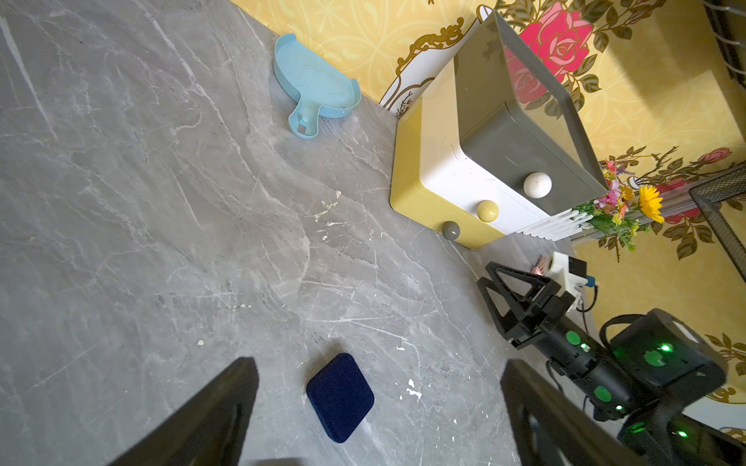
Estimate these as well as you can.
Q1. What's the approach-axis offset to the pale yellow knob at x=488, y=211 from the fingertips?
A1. Looks like 26.1 cm.

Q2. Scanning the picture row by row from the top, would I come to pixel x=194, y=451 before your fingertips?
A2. No.

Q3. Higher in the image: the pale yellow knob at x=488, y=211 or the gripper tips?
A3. The pale yellow knob at x=488, y=211 is higher in the image.

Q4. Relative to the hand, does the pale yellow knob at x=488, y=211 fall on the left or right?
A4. Right, judging by the image.

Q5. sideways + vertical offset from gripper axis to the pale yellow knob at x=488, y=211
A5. You'd move 15.3 cm right and 5.4 cm down.

